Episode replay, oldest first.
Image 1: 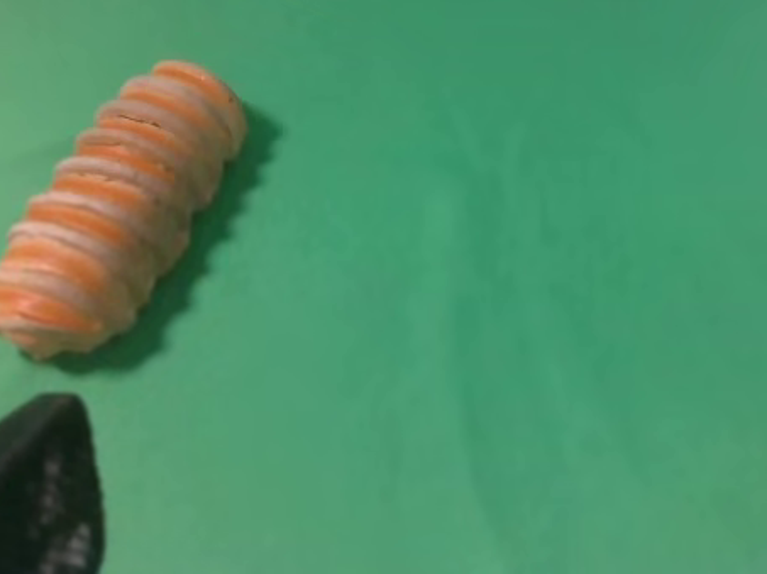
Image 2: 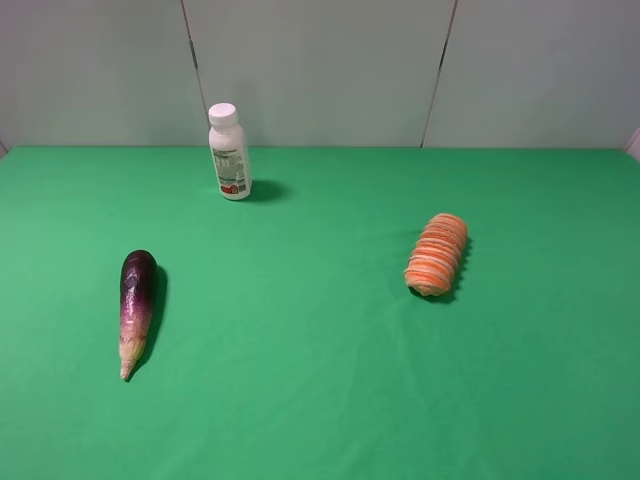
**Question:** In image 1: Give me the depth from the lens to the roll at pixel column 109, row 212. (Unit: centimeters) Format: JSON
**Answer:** {"estimate_cm": 41.8}

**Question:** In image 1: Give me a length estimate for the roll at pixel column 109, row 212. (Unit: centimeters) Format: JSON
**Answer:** {"estimate_cm": 13.9}

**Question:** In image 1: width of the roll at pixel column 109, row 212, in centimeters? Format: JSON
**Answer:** {"estimate_cm": 6.2}

